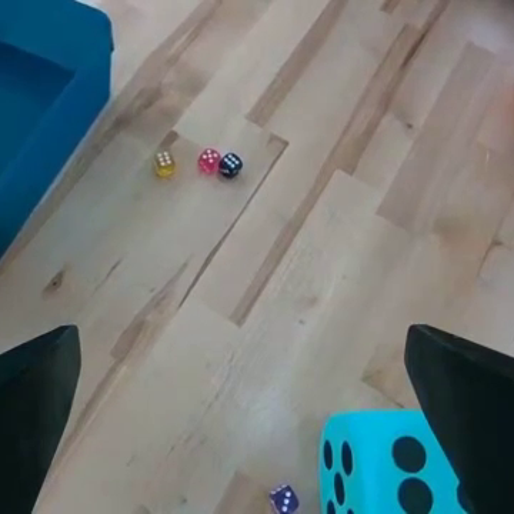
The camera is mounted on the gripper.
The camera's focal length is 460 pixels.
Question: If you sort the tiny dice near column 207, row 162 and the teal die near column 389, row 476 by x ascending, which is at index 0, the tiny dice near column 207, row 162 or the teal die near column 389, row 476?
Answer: The tiny dice.

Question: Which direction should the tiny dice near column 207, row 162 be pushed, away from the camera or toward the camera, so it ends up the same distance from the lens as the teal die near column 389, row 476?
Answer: Toward the camera.

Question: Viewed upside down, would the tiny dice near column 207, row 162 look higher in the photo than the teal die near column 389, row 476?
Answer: No.

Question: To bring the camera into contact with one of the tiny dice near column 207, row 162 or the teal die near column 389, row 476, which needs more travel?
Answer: The tiny dice.

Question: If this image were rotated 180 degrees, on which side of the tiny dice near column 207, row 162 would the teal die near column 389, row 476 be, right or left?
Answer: Left.

